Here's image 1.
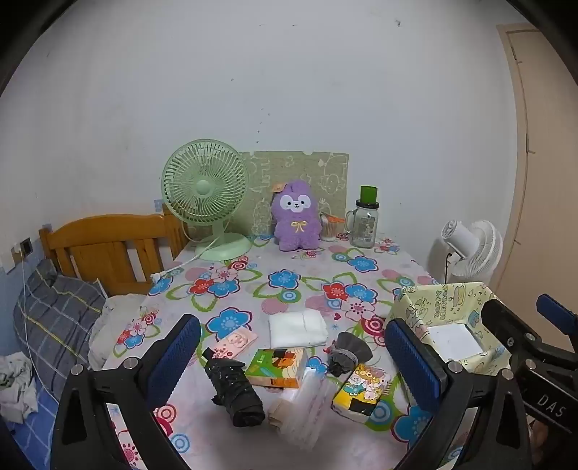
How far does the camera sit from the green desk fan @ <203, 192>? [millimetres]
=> 463
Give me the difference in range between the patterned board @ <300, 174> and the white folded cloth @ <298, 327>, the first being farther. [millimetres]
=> 358
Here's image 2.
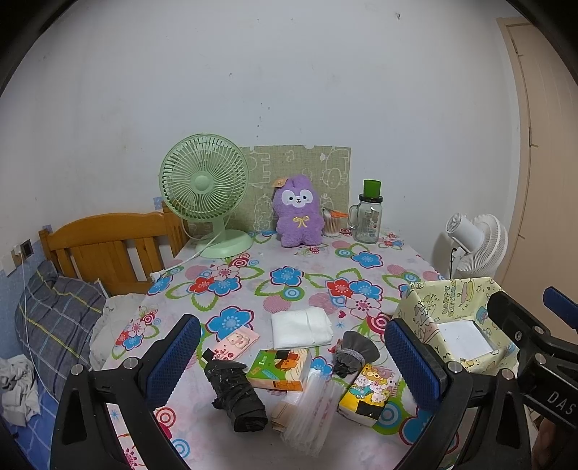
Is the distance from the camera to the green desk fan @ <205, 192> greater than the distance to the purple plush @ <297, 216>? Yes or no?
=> No
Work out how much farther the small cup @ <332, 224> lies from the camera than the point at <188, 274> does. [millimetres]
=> 178
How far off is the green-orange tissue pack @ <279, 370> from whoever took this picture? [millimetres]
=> 236
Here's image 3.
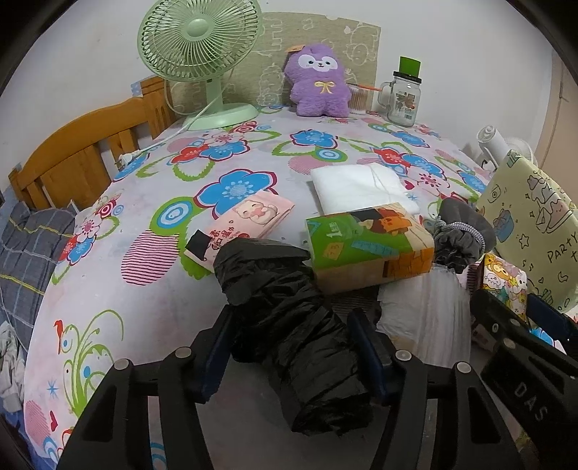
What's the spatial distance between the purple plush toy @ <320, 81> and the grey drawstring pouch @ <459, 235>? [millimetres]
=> 426
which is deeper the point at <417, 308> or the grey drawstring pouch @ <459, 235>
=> grey drawstring pouch @ <459, 235>
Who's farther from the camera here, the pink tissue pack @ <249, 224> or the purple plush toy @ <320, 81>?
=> purple plush toy
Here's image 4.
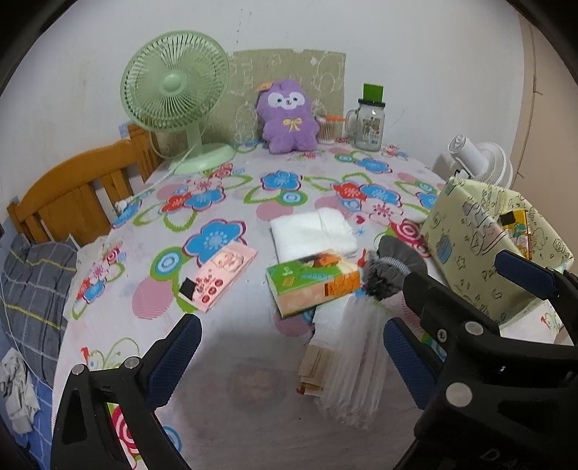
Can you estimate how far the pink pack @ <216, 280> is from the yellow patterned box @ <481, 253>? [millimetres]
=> 259
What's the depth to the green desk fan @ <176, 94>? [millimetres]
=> 281
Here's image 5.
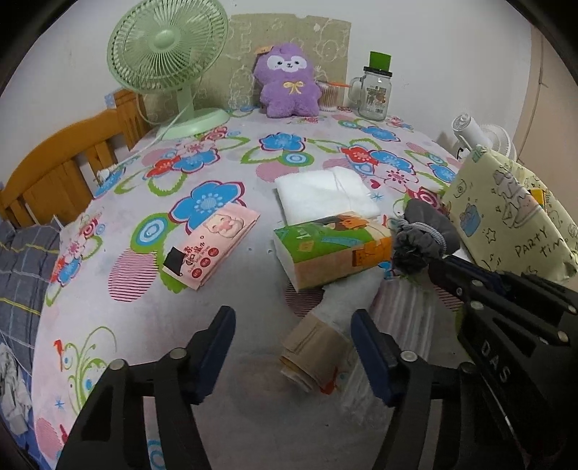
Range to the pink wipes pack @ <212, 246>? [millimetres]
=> 169
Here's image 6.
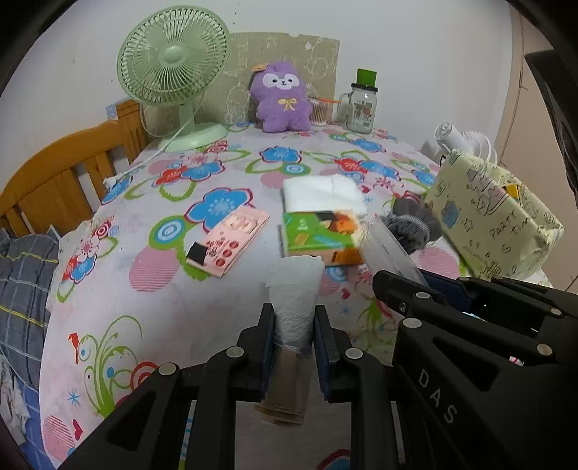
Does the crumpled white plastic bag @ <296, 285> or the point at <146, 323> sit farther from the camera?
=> point at <146, 323>
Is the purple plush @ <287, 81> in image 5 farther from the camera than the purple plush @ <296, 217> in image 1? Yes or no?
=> No
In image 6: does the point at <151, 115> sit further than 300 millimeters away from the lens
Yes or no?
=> Yes
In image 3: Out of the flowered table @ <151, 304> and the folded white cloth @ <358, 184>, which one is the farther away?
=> folded white cloth
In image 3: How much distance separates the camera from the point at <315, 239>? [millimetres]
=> 123
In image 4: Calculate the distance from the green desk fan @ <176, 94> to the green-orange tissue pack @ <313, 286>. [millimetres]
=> 394
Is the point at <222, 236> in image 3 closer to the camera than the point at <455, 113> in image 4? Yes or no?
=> Yes
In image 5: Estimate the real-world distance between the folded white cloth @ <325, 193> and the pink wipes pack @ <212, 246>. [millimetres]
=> 108
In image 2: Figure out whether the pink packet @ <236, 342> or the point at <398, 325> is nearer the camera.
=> point at <398, 325>
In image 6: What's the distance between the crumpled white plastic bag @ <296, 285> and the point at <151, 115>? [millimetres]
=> 646
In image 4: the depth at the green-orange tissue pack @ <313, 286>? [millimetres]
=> 171
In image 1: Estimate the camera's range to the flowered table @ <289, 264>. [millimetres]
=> 571
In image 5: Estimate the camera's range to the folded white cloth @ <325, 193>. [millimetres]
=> 195
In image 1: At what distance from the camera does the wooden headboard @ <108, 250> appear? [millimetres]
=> 678
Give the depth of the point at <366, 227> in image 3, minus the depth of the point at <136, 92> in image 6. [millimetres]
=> -124
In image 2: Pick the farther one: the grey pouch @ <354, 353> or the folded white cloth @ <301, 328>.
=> folded white cloth
